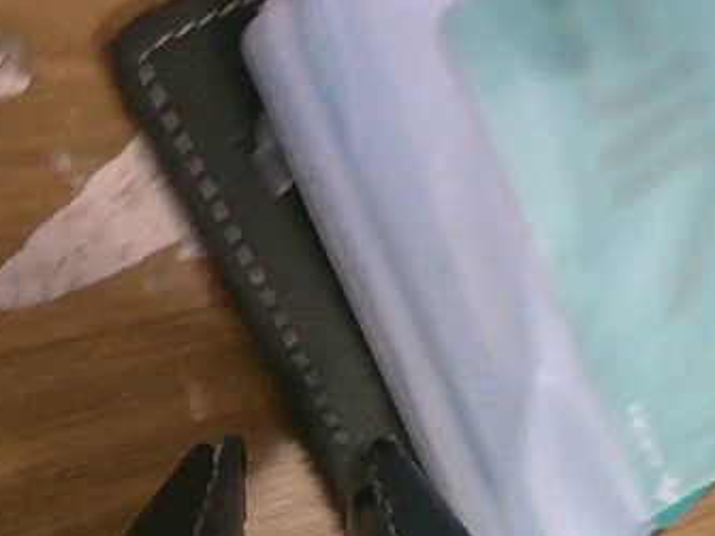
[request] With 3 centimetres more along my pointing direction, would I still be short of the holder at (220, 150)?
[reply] No.
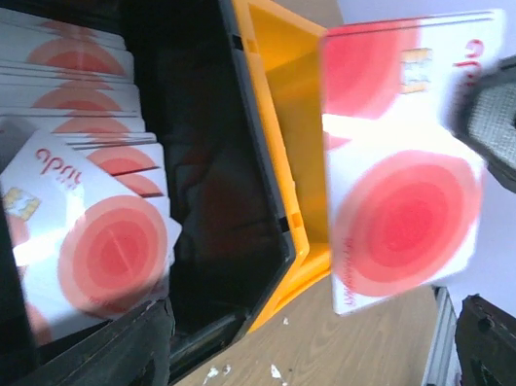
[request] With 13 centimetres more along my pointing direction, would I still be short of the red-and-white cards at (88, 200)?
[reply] No.
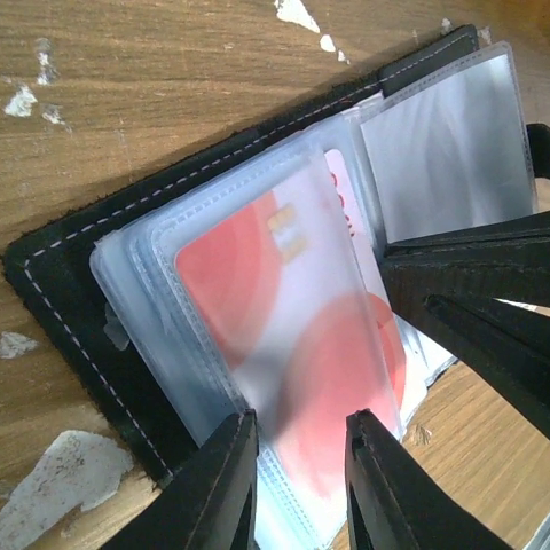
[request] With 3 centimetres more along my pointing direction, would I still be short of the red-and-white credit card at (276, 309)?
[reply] No.
